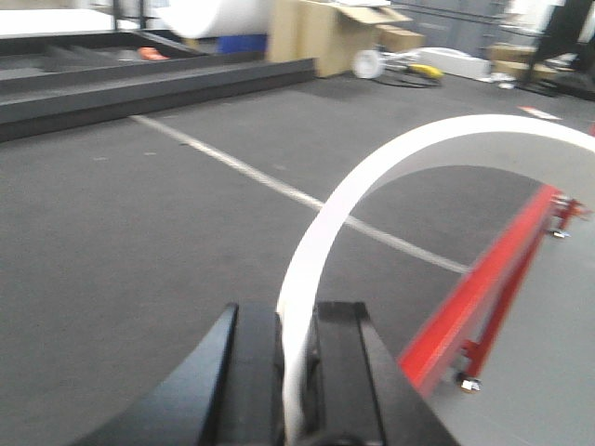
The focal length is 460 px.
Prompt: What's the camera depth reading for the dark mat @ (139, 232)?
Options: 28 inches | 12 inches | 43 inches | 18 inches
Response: 28 inches

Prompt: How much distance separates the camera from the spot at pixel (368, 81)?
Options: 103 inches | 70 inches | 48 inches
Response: 70 inches

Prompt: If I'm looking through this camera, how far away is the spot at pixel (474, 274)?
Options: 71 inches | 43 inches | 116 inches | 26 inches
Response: 26 inches

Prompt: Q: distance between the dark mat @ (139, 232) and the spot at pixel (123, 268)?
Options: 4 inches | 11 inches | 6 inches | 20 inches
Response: 4 inches

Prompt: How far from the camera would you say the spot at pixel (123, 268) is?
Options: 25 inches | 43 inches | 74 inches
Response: 25 inches

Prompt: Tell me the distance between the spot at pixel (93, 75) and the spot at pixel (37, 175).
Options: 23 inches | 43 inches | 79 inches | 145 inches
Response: 23 inches

